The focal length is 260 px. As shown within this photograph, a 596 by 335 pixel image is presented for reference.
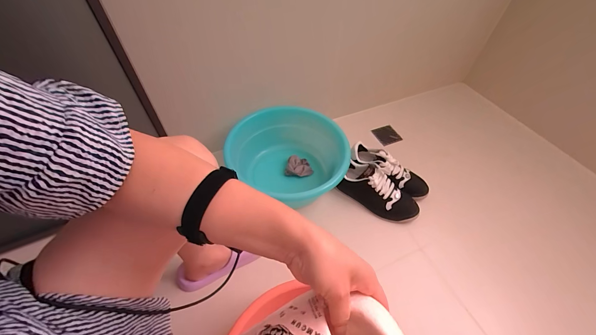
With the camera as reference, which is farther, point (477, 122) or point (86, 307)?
point (477, 122)

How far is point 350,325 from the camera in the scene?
0.270 meters

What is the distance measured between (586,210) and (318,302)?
1040mm

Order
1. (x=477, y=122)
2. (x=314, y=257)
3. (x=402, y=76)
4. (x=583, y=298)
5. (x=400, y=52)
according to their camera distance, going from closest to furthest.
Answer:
(x=314, y=257)
(x=583, y=298)
(x=477, y=122)
(x=400, y=52)
(x=402, y=76)

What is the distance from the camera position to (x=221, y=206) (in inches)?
10.23

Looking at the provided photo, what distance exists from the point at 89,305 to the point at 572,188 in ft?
4.153

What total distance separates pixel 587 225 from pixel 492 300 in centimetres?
37.4

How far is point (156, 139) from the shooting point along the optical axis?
286 millimetres

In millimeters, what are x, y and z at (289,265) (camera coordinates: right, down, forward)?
(-8, 100, 266)

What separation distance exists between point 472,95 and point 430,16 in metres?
0.379

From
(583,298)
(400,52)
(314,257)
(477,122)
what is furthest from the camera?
(400,52)

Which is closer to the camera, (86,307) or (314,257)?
(314,257)

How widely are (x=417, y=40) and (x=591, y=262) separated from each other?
1.028m

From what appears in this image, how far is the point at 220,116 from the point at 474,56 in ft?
4.196

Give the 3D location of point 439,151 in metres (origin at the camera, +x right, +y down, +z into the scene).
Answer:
(0.591, -0.068, 1.087)

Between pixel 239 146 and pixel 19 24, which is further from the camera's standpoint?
pixel 239 146

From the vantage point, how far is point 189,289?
2.139 ft

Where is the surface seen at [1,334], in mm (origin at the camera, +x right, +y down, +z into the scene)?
(-301, 169, 264)

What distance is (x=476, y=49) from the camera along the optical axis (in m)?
1.272

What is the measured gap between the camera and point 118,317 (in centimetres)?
34.5

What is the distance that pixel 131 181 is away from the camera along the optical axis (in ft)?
0.813

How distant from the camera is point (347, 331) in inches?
10.67

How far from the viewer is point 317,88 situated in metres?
1.282
